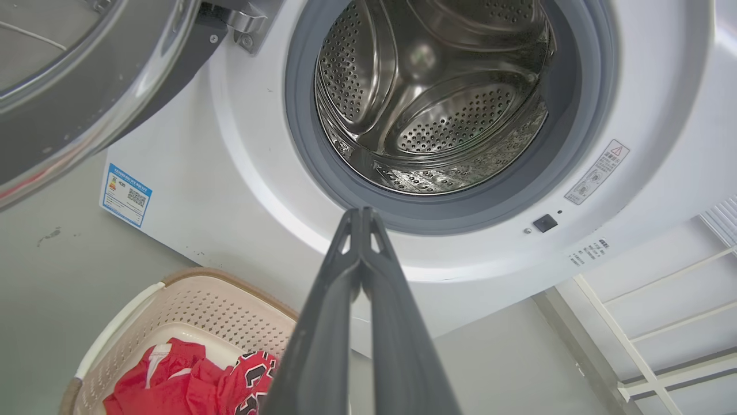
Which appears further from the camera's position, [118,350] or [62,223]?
[62,223]

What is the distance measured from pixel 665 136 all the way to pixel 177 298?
2.075 feet

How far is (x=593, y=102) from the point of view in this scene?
0.923 feet

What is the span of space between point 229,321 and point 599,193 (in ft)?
1.833

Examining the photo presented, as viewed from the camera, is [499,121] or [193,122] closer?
[193,122]

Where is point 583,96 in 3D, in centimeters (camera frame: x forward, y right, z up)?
(28.0, 21.9, 10.4)

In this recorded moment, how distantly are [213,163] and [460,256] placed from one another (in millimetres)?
375

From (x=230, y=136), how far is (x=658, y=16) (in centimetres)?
45.5

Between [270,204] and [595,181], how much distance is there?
0.419 meters

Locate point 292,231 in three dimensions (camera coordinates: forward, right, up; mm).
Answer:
(429, -110, -47)

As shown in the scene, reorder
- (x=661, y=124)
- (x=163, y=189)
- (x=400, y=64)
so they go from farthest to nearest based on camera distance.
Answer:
(x=400, y=64) > (x=163, y=189) > (x=661, y=124)

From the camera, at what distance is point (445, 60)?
0.632 meters

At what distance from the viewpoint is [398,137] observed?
75.2cm

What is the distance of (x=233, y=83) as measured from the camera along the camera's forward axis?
331 millimetres

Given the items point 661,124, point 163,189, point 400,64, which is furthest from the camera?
point 400,64

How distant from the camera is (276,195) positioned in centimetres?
41.5

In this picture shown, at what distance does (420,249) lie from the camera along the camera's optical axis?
437 millimetres

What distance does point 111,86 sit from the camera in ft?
0.476

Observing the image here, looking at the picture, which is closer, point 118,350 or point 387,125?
point 118,350

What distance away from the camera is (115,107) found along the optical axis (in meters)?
0.141

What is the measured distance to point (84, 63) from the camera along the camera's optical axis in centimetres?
15.9

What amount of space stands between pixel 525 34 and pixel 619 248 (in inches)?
17.89

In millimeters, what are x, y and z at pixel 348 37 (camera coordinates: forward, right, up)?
(627, -39, 360)
